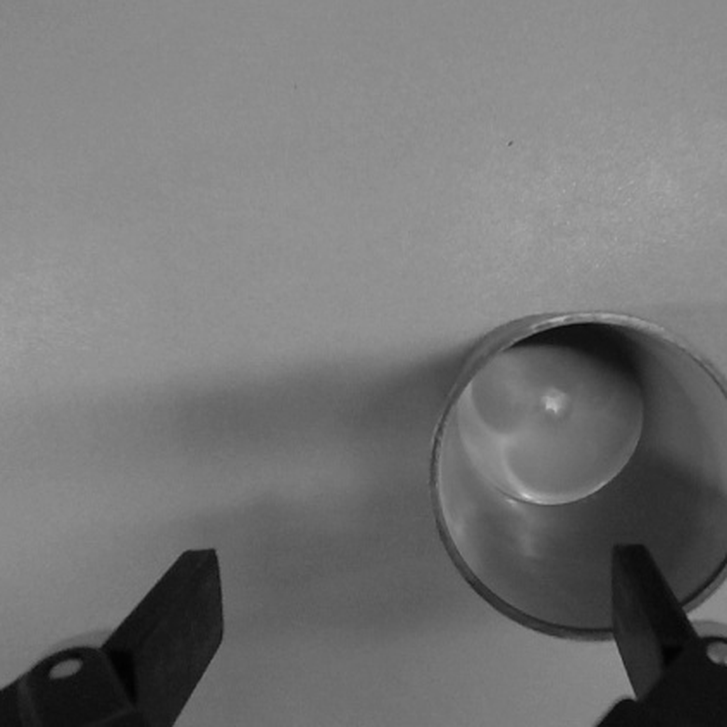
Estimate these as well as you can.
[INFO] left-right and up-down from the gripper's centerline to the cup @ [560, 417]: Right 50 millimeters, up 10 millimeters.
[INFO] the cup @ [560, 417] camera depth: 256 millimeters.
